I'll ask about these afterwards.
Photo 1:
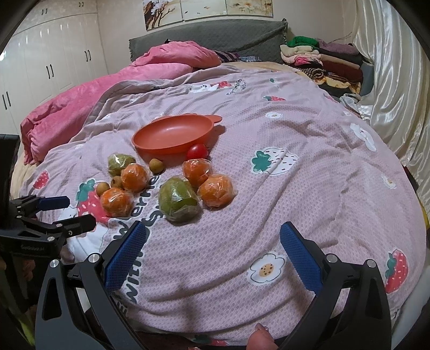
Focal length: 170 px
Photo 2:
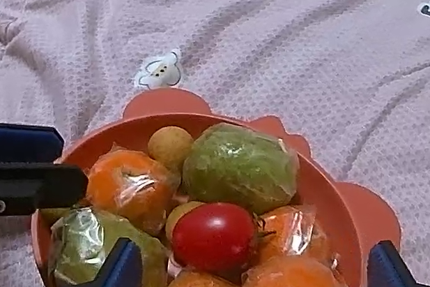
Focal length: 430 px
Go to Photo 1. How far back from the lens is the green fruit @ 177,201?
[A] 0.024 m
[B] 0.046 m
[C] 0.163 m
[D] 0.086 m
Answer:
C
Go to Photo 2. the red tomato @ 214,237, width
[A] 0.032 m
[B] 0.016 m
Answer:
A
